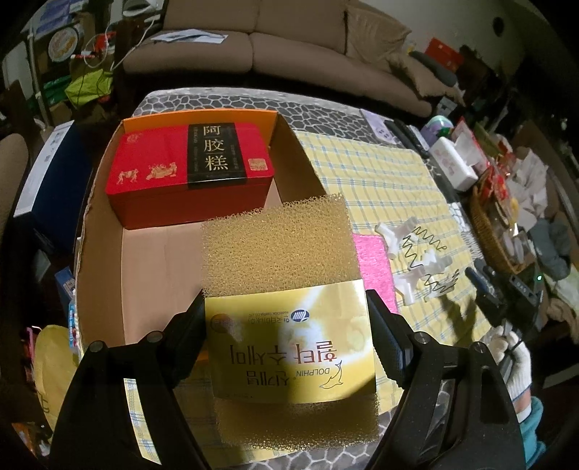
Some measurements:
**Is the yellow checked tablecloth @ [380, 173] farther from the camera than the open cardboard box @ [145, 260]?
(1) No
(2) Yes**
(2)

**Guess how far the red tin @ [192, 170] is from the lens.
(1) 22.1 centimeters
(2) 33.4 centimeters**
(1)

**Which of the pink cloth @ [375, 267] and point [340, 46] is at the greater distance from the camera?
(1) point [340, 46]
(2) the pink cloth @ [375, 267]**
(1)

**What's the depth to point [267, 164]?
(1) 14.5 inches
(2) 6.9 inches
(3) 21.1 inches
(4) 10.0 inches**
(4)

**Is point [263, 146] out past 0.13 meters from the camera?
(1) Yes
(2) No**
(1)

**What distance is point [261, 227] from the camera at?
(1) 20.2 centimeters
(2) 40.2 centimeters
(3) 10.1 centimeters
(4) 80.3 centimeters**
(3)

